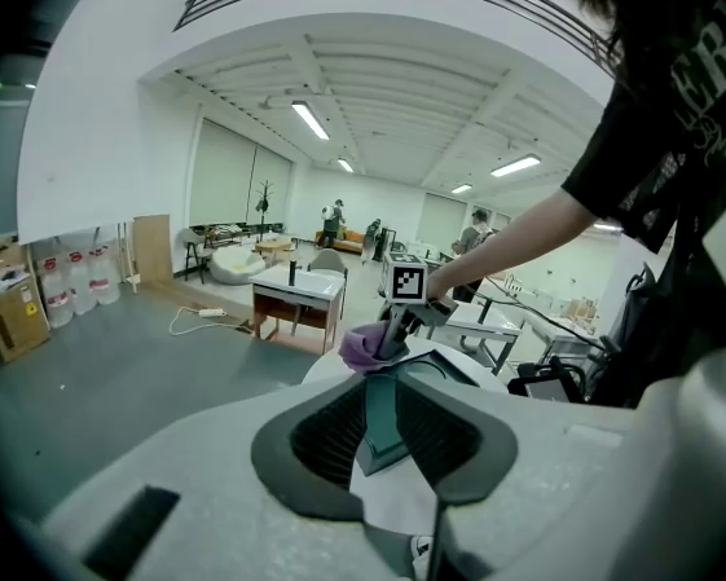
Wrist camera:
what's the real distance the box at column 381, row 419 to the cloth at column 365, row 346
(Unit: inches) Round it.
5 in

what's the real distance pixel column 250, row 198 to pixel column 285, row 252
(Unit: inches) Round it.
60 in

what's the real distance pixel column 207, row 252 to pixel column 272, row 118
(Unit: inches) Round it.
107 in

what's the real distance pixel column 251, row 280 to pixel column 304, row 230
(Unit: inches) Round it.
178 in

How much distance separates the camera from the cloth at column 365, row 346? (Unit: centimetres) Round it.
35 cm

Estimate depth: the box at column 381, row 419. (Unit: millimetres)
261 mm

